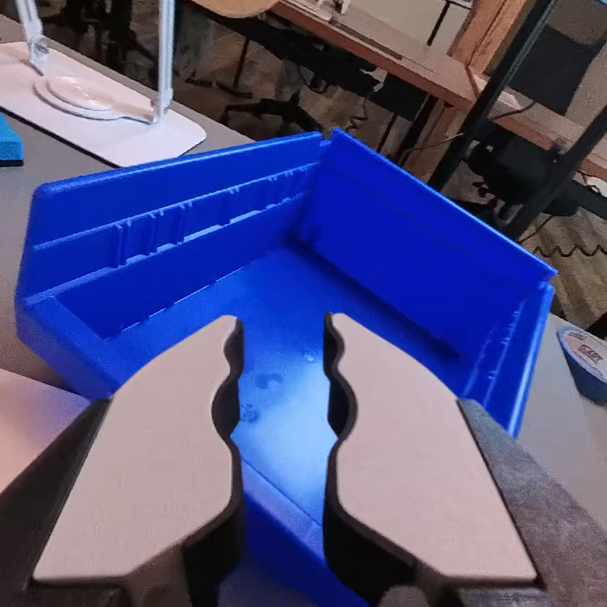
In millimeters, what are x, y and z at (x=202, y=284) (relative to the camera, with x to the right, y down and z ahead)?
(-73, -11, 333)

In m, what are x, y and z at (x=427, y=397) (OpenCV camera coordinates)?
(0.025, 0.020, 0.095)

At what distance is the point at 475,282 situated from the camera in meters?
0.386

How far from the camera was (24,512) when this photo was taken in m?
0.067

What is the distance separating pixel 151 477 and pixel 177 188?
0.211 meters

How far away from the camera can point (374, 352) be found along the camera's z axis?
0.358 feet

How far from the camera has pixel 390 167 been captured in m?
0.387

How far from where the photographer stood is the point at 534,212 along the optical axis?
0.665m

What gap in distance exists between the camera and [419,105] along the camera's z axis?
1.586 meters

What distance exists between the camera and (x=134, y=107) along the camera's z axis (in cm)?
51.1

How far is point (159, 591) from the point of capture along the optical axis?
57mm

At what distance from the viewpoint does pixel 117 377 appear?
7.36 inches

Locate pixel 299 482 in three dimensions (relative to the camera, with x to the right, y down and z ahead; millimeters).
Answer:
(-3, 101, 249)
